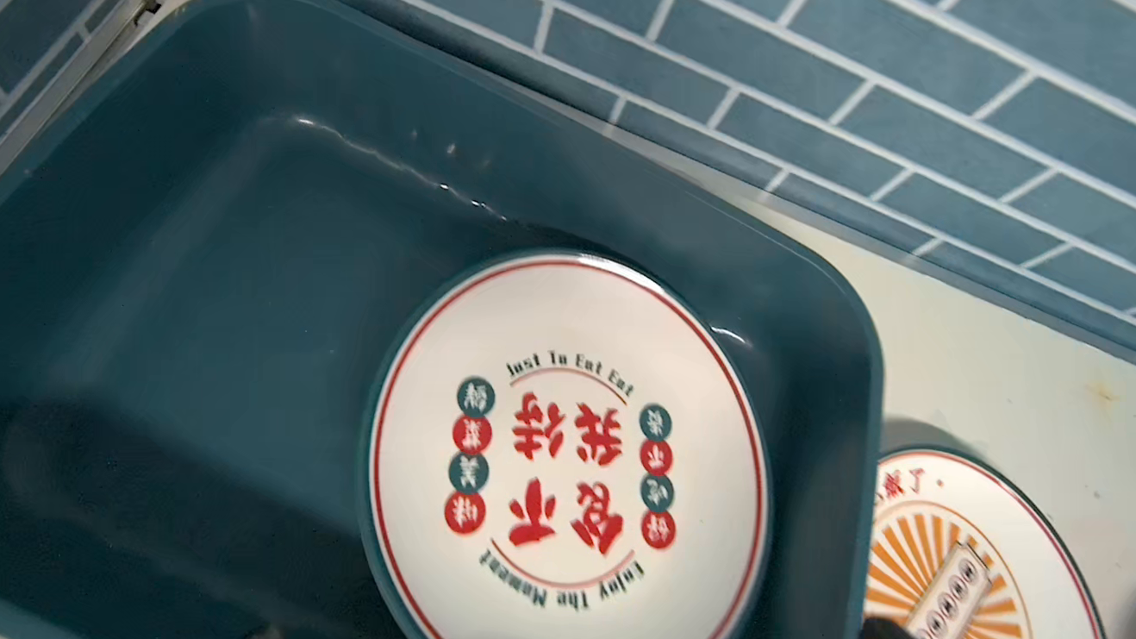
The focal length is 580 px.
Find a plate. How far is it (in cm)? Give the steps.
Location: (563, 463)
Edge pixels: (366, 487), (767, 487)
Size in the image = 767 - 366 = 401 px
Actual size ≈ 18.5 cm
Depth = focal length × actual size / size in the image = 580 × 18.5 / 401 = 26.8 cm
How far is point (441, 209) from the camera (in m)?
0.324
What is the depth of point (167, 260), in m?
0.277
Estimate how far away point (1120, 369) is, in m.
0.422
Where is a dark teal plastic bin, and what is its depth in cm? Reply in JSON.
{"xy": [80, 441], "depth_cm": 24.4}
